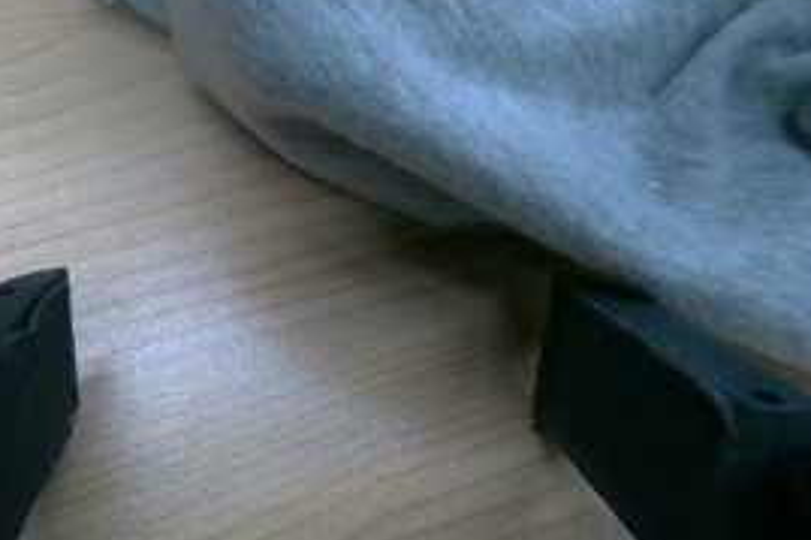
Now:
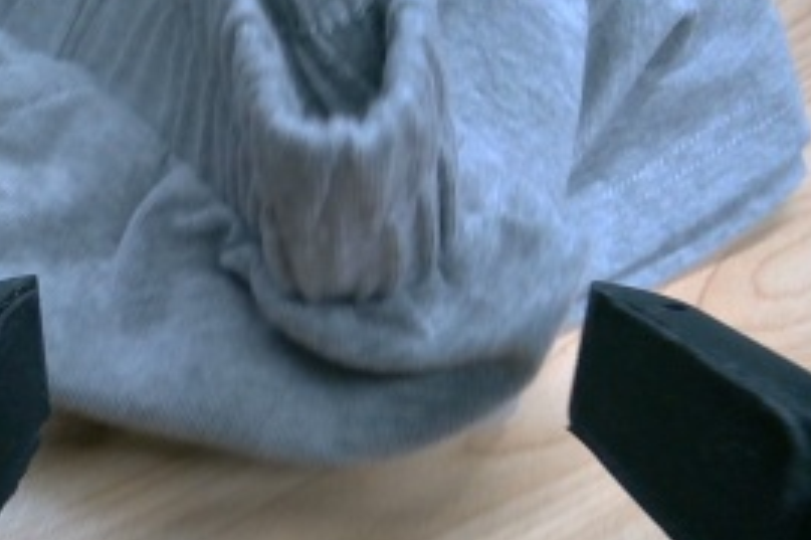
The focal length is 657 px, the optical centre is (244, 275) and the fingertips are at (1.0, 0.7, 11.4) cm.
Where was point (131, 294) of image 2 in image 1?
[677, 156]
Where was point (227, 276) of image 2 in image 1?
out of view
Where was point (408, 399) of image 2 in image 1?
out of view
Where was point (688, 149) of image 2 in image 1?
out of view
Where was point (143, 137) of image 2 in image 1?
out of view
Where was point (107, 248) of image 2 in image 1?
[637, 97]
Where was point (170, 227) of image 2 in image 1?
[754, 71]
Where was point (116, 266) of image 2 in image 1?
[650, 121]
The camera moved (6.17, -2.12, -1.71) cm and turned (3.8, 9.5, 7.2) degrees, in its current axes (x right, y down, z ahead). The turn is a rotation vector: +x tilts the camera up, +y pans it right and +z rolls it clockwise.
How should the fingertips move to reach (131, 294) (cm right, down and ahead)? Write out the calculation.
In image 1: (677, 156)
Lens distortion: small
Corrected for the turn = (677, 156) rotated by (-3.8, -9.5, -7.2) degrees = (518, 167)
Parallax in x = 518 - 131 = 387 px
Pixels from centre = 518 - 244 = 274 px
Depth = (focal length × move right - pixels from centre × move ahead) / parallax = (657 × 6.17 - 274 × (-1.71)) / 387 = (4053.69 - (-468.54)) / 387 = 4522.23 / 387 = 11.7 cm
Right of the camera = (x - centre x) × depth / focal length = (131 - 244) × 11.7 / 657 = -2.0 cm
Down from the camera = (y - centre y) × depth / focal length = (294 - 275) × 11.7 / 657 = 0.3 cm
Offset = (right, down, depth) - fingertips = (-2.0, 0.3, 11.7) - (1.0, 0.7, 11.4) = (-3.0, -0.4, 0.3) cm
Between the fingers? maybe
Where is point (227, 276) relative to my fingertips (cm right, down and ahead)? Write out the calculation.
In image 1: out of view, so can't triangulate
Estimated depth ≈ 12.4 cm
Right of the camera = (x - centre x) × depth / focal length = (227 - 244) × 12.4 / 657 = -0.3 cm
Down from the camera = (y - centre y) × depth / focal length = (276 - 275) × 12.4 / 657 = 0.0 cm
Offset = (right, down, depth) - fingertips = (-0.3, 0.0, 12.4) - (1.0, 0.7, 11.4) = (-1.3, -0.7, 1.0) cm
Between the fingers? maybe
